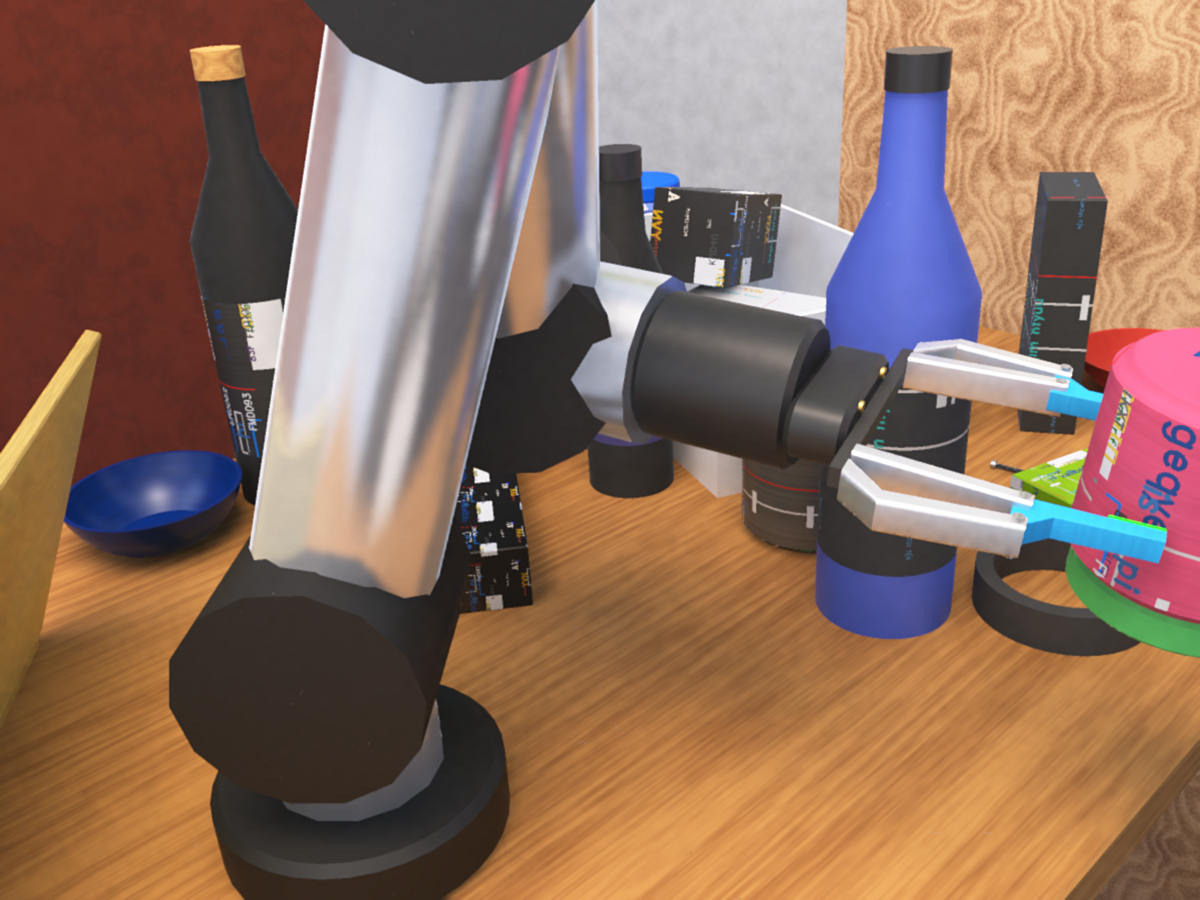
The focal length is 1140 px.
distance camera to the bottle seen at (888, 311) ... 0.54 m
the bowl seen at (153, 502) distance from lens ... 0.79 m
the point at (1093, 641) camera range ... 0.59 m
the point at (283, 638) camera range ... 0.41 m
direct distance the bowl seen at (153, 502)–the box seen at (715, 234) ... 0.45 m
